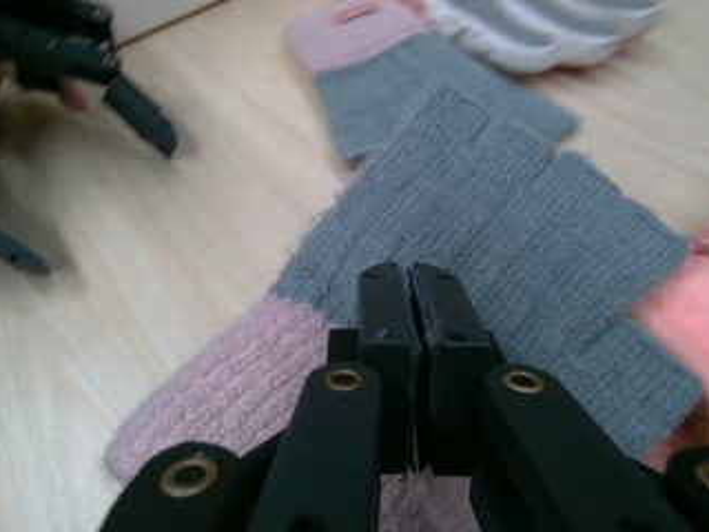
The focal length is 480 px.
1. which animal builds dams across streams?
the beaver
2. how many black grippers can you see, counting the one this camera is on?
There are two black grippers.
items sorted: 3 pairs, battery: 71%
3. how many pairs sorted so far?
3 pairs have been sorted so far.
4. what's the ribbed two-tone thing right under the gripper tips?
a fingerless knit glove
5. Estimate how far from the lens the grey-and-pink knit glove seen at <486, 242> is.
15.2 cm
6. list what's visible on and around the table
knit gloves, black grippers, pink fabric, white-and-grey item
